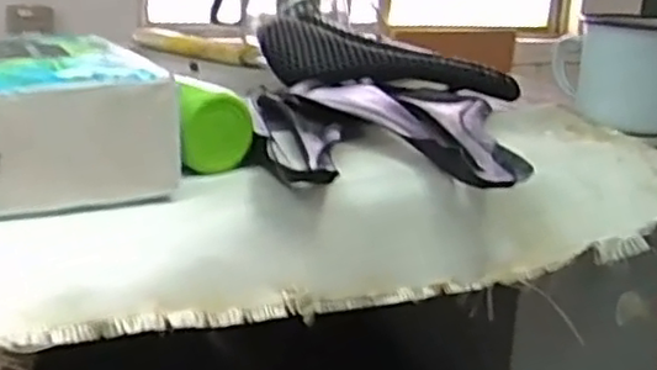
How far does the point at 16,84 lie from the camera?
378 millimetres

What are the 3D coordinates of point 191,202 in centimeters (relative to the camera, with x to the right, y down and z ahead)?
(-7.2, 0.9, 43.1)

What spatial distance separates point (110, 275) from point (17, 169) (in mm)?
66

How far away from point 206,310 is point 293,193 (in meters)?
0.089

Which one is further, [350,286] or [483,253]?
[483,253]

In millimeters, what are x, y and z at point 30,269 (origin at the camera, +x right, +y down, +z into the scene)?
(-135, 38, 379)

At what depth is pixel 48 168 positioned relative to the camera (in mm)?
396

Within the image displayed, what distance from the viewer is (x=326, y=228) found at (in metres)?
0.450

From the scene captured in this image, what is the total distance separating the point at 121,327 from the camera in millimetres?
376

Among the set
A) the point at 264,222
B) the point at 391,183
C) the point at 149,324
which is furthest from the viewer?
the point at 391,183

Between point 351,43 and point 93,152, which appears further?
point 351,43

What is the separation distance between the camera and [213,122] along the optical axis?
465 mm

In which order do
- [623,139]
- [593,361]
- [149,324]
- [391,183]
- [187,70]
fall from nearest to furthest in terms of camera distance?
[149,324] < [391,183] < [623,139] < [593,361] < [187,70]

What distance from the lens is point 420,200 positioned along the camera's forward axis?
19.00 inches

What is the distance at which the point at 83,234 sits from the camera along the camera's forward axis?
400mm

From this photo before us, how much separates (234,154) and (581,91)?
36.6 cm

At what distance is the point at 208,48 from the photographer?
0.880m

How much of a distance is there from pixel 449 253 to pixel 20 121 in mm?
249

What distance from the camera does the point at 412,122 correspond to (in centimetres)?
54.0

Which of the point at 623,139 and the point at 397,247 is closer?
the point at 397,247

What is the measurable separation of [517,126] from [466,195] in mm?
151

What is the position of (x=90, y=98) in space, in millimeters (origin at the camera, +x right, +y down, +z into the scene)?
(-115, -42, 395)

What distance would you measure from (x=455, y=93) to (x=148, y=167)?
354 millimetres
